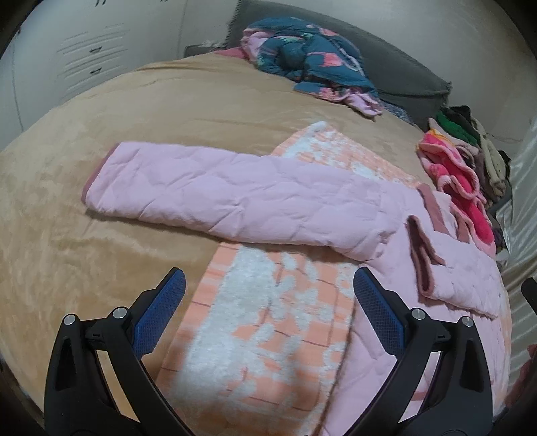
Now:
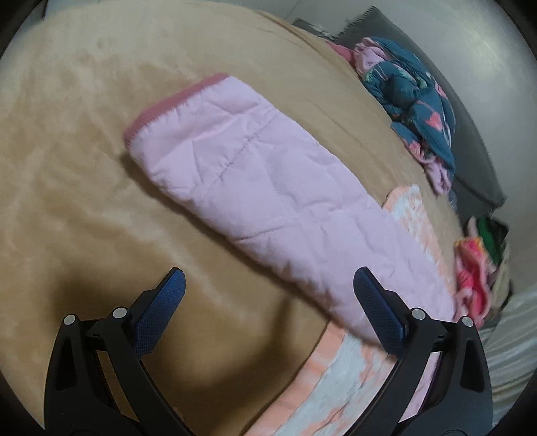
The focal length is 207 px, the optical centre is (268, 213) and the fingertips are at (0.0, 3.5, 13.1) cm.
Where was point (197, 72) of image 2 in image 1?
[106, 149]
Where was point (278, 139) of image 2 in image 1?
[153, 160]
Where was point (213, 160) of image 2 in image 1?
[121, 188]
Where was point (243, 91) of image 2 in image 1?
[128, 147]
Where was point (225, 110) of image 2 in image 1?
[121, 163]
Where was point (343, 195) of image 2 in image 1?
[203, 165]
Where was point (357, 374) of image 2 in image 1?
[268, 275]
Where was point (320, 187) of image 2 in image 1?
[181, 170]
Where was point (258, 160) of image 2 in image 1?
[141, 177]
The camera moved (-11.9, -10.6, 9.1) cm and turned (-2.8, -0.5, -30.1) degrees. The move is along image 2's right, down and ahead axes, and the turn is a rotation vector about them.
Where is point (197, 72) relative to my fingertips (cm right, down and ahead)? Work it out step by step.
In image 1: (106, 149)
Lens distortion: too large to triangulate
Estimated depth: about 21.1 cm
Right of the camera: about -9.2 cm
Down from the camera: about -18.3 cm
Offset = (right, down, depth) - fingertips = (-9.2, -18.3, 21.1) - (0.0, 3.5, 13.1) = (-9.2, -21.8, 8.0) cm
If I closed now, would that point be between the fingertips? no
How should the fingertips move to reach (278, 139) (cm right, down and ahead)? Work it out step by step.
In image 1: (153, 160)
Lens distortion: too large to triangulate
Estimated depth: about 18.5 cm
Right of the camera: about 0.9 cm
Down from the camera: about -6.9 cm
Offset = (right, down, depth) - fingertips = (0.9, -6.9, 18.5) - (0.0, 3.5, 13.1) = (0.9, -10.4, 5.4) cm
If I closed now, would that point be between the fingertips? no
